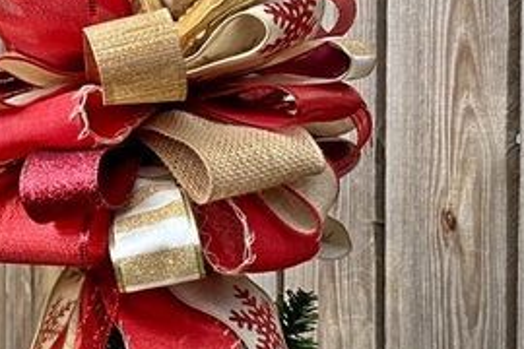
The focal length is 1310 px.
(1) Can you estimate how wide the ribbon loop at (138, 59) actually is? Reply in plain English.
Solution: The ribbon loop at (138, 59) measures 65 mm across.
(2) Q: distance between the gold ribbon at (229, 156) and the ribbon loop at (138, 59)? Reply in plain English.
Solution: As the crow flies, the gold ribbon at (229, 156) to the ribbon loop at (138, 59) is 87 mm.
